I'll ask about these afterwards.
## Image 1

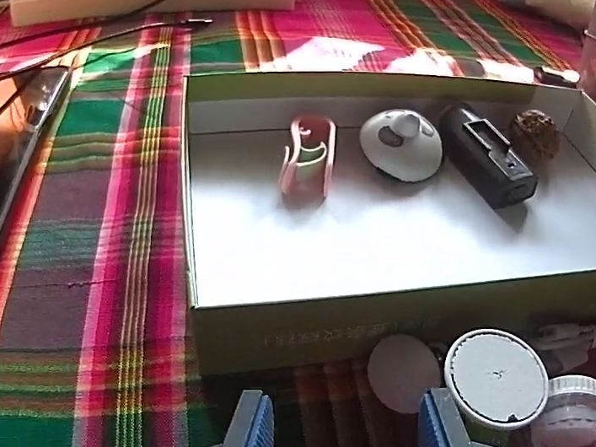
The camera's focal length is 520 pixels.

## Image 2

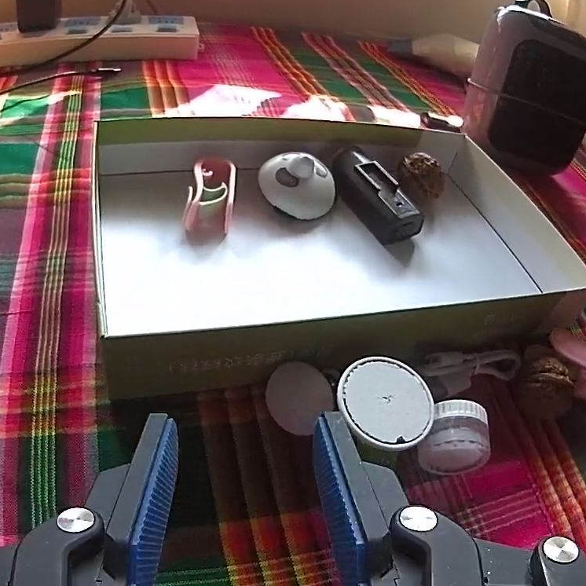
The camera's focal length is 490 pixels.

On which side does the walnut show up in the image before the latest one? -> right
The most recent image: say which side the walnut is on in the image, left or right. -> right
